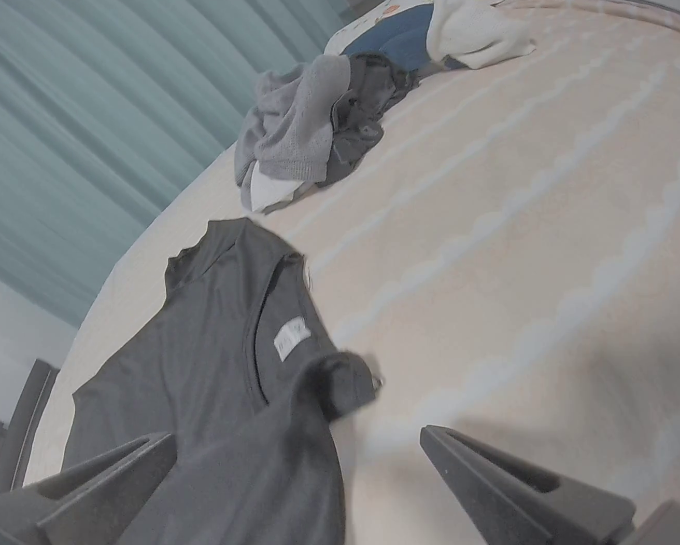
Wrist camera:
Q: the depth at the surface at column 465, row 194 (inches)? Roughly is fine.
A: 8 in
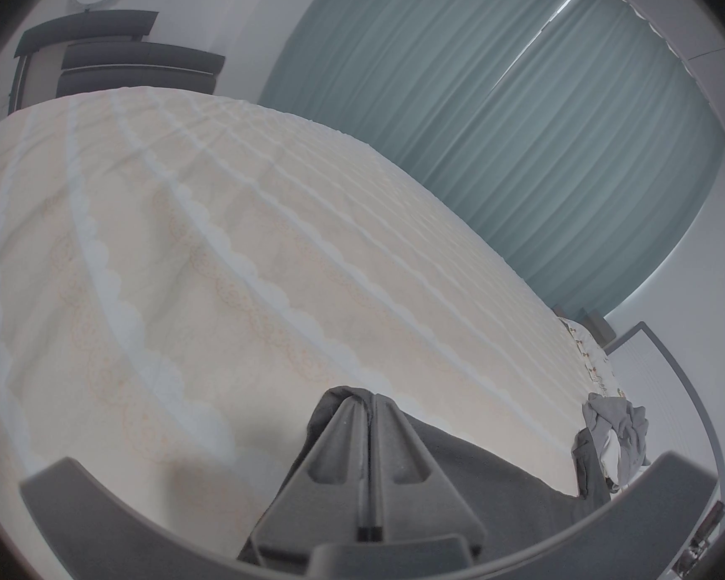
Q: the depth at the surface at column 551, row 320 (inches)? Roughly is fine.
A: 30 in
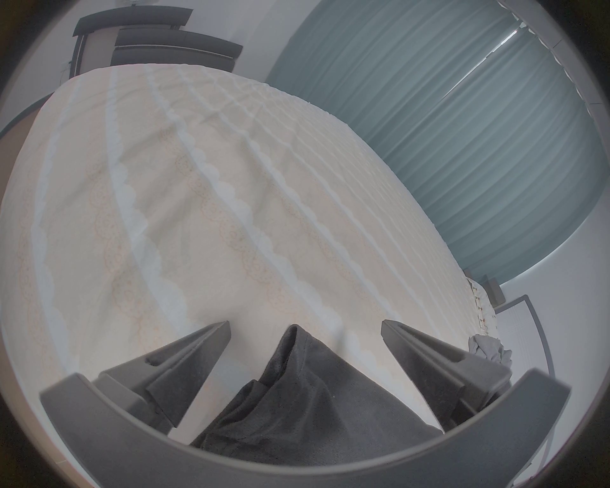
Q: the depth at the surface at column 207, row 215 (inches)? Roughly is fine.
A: 4 in
